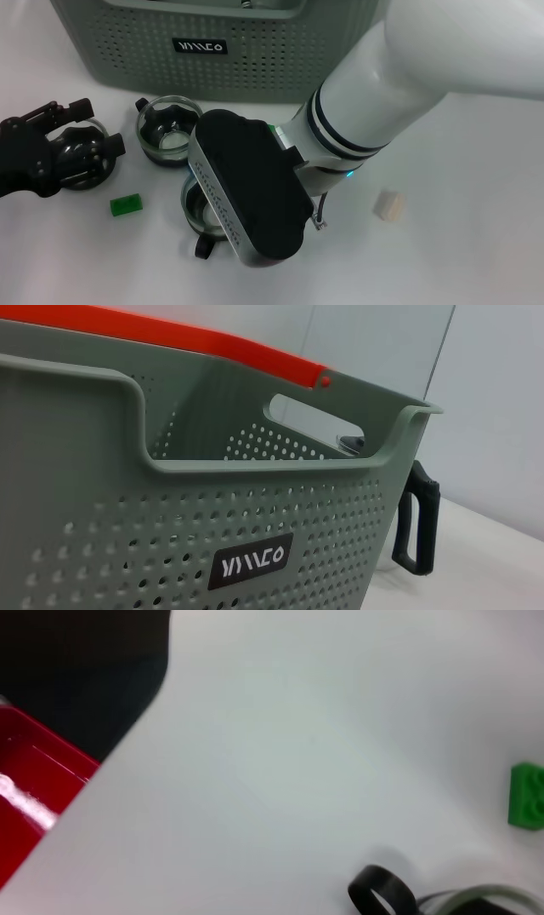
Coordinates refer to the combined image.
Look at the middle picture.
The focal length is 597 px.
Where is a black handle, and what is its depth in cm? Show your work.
Pixel: (418, 530)
Edge pixels: (410, 573), (424, 471)
Size in the image = sqrt((424 - 410)^2 + (573 - 471)^2) = 103 px
Actual size: about 10.0 cm
Depth = focal length * actual size / size in the image = 597 * 10.0 / 103 = 58.0 cm
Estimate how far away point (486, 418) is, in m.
0.96
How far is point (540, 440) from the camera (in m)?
0.92
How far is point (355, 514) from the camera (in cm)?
37.9
